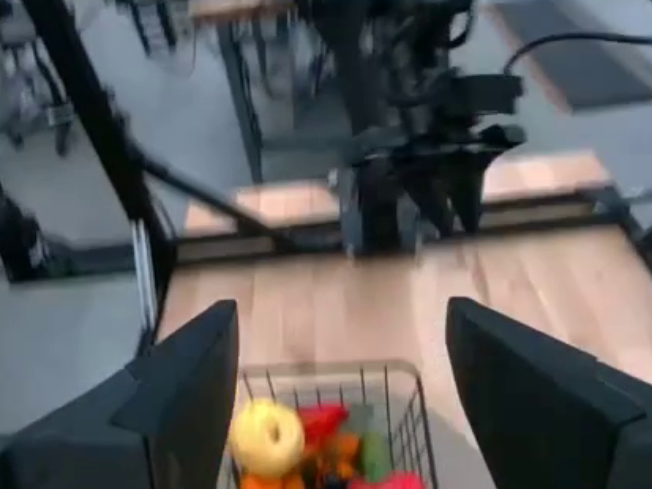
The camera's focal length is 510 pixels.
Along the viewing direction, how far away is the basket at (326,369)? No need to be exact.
The camera is 69 cm from the basket at (326,369).
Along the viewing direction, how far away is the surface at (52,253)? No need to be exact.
The camera is 91 cm from the surface at (52,253).
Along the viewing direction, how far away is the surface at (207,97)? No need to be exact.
The camera is 321 cm from the surface at (207,97).
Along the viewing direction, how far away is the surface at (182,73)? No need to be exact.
The camera is 349 cm from the surface at (182,73).
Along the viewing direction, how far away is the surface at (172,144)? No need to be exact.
The camera is 286 cm from the surface at (172,144).
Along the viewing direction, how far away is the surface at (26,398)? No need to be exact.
The camera is 180 cm from the surface at (26,398).
